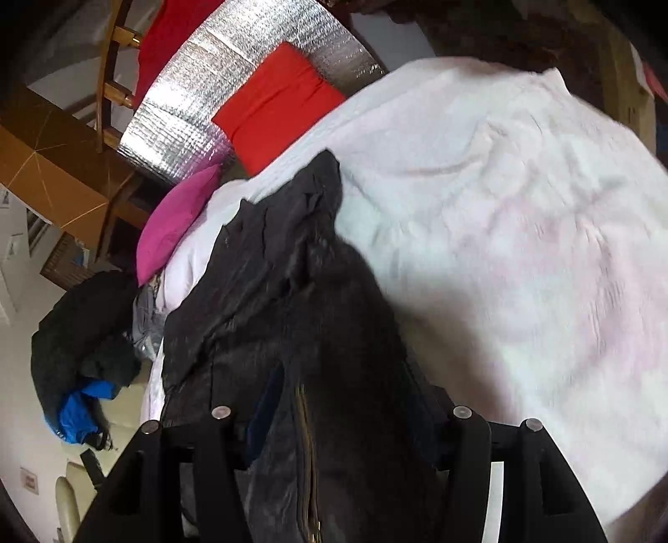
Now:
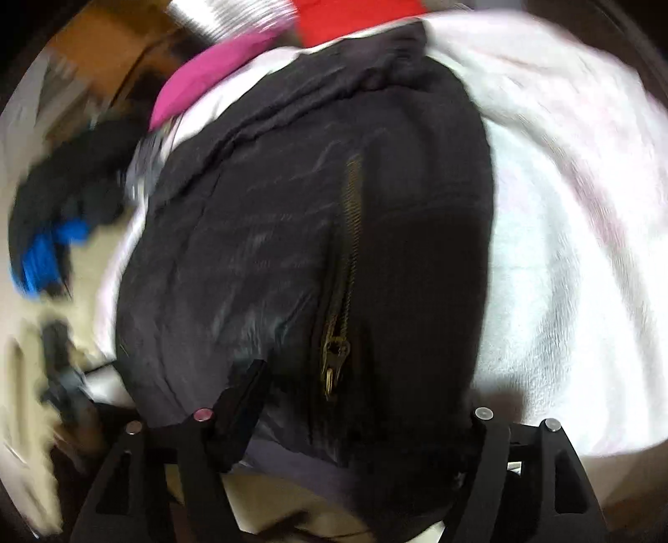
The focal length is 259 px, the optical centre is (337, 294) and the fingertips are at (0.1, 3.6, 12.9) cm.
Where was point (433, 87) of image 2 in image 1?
[342, 282]
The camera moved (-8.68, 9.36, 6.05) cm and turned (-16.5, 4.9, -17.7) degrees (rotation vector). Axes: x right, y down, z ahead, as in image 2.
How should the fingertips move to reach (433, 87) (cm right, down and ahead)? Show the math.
Match in image 1: (342, 282)
Lens distortion: too large to triangulate
Estimated depth ≈ 15.0 cm
Right of the camera ≈ 7.8 cm
Down from the camera ≈ -17.0 cm
From the fingertips = (right, down, depth) − fingertips = (7.8, -17.0, 15.0) − (0.1, 3.6, 12.9) = (7.7, -20.6, 2.1) cm
Between the fingers? no
